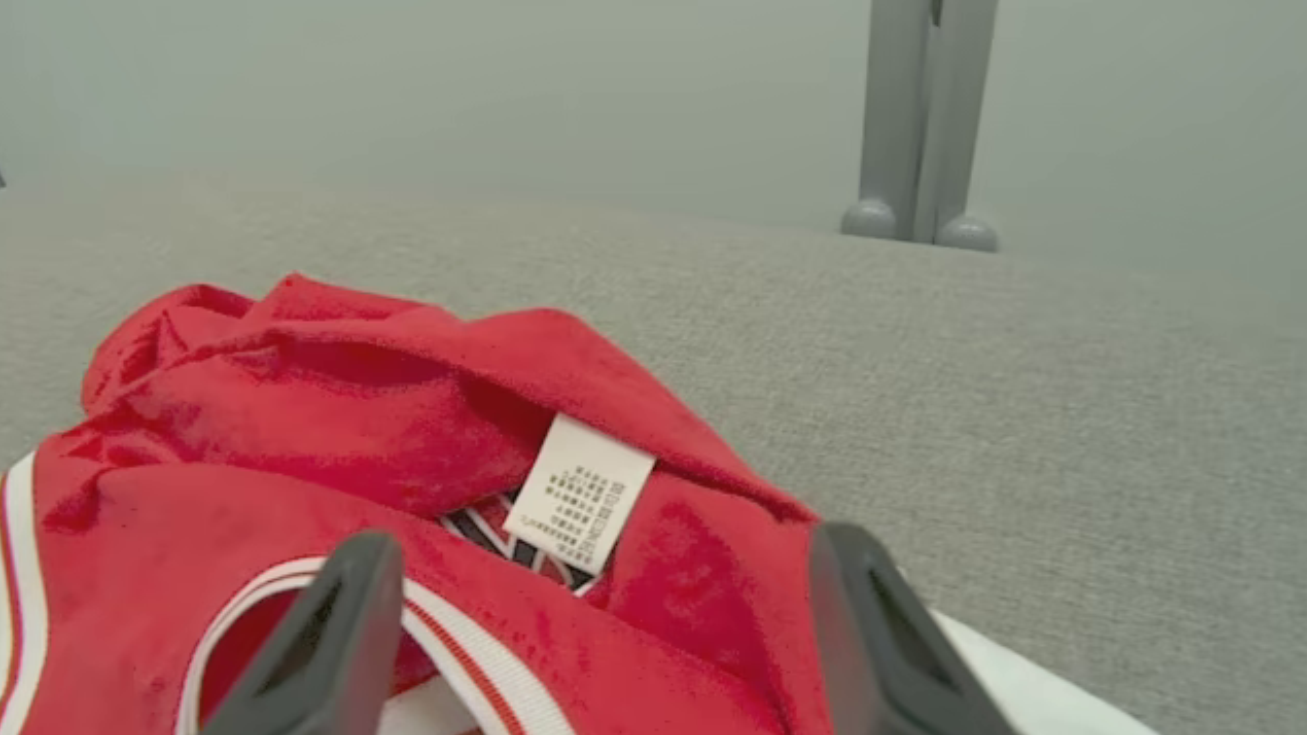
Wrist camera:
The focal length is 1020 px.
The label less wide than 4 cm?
Yes.
